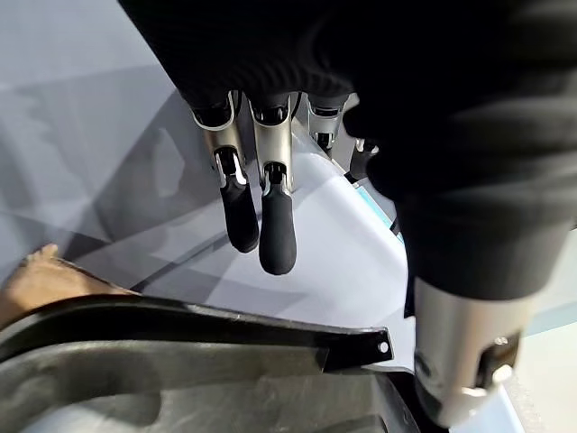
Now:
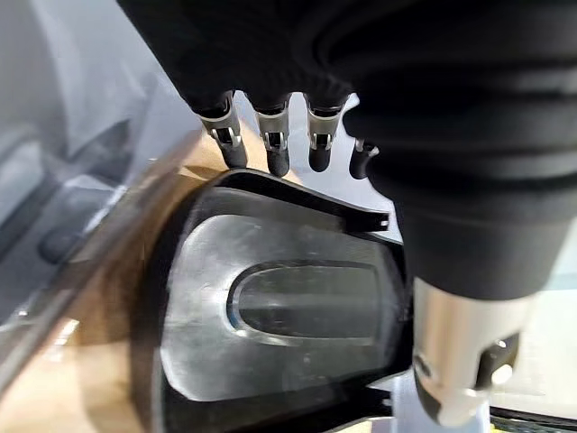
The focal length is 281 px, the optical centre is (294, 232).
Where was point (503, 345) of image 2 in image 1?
on the gripper
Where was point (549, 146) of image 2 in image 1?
on the gripper
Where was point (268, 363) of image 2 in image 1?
out of view
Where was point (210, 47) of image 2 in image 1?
on the gripper
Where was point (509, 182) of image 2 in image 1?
on the gripper
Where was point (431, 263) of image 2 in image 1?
on the gripper
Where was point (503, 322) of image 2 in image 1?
on the gripper
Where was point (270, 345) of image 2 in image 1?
out of view
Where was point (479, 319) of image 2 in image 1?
on the gripper
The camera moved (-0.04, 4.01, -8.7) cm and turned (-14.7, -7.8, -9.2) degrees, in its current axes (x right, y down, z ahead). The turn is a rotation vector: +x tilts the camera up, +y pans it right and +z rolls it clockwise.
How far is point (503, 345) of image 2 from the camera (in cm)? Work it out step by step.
In image 1: it moves with the camera, so can't triangulate
Estimated depth ≈ 6.6 cm
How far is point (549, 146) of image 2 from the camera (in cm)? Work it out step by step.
In image 1: it moves with the camera, so can't triangulate
Estimated depth ≈ 4.4 cm
